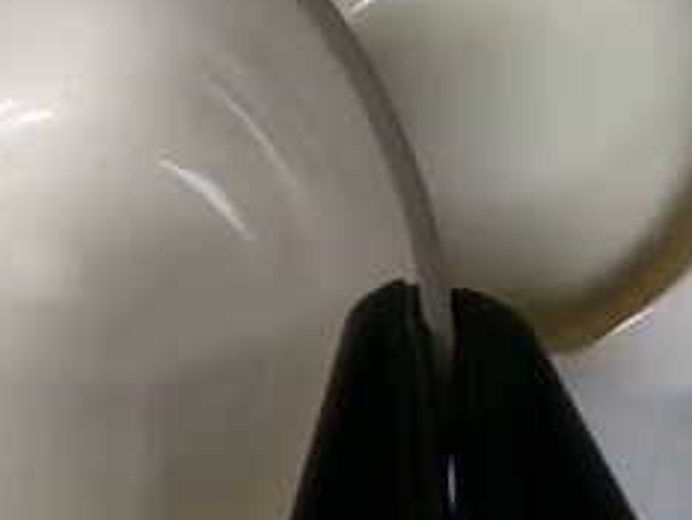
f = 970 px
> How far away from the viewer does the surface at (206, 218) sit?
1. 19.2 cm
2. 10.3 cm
1.
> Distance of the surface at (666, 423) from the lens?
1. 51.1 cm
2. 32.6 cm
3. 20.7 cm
1.
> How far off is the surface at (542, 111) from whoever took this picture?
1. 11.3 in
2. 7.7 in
1.
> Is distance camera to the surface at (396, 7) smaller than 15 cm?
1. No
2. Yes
1.
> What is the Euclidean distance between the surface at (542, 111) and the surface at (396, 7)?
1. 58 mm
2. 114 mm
1.
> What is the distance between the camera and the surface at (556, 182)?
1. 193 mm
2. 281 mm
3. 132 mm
2.
